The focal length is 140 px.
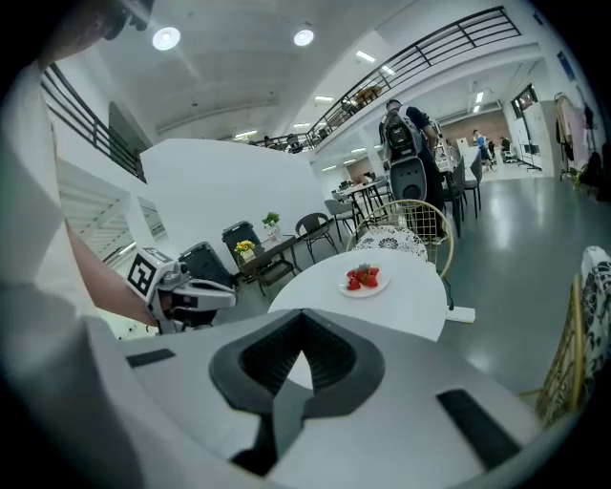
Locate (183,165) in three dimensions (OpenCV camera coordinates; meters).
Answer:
(-2.630, -1.641, 2.360)

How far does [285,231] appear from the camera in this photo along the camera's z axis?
11.479ft

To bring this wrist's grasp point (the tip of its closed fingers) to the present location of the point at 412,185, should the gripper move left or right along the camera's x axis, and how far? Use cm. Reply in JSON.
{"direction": "right", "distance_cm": 91.9}

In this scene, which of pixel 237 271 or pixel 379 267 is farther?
pixel 237 271

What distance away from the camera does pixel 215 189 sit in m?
2.73

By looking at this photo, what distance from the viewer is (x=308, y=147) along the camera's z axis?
5834mm

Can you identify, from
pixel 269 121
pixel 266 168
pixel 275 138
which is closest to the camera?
pixel 266 168

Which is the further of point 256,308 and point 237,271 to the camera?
point 237,271

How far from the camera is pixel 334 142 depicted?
4.64m

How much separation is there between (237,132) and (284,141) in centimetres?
326.1

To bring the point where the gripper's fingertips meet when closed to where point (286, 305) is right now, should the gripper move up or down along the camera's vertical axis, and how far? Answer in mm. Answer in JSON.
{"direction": "down", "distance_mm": 148}

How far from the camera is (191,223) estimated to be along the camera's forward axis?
2.51 m

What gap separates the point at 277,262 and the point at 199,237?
6.521ft

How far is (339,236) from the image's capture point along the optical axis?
2749 millimetres

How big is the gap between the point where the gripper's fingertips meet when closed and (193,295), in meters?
0.18

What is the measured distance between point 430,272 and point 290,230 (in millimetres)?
3348

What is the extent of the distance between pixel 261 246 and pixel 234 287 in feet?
4.58

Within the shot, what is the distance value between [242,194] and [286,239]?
7.354 feet

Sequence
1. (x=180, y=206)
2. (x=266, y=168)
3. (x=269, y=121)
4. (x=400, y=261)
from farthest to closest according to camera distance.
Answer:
(x=269, y=121) → (x=266, y=168) → (x=180, y=206) → (x=400, y=261)

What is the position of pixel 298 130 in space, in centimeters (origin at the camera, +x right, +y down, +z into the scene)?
(-39.1, -619.5, 688.4)

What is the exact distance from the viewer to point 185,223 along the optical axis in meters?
2.45

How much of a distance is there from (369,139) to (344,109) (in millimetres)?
1631

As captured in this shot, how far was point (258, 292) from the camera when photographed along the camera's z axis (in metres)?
2.07

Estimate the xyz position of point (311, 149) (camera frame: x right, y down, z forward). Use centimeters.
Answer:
(27.9, -406.6, 574.8)

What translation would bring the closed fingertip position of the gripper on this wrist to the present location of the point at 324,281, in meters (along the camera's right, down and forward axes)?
(0.070, 0.082, 0.370)

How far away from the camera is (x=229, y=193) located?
9.444 feet

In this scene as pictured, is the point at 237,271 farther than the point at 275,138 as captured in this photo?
No
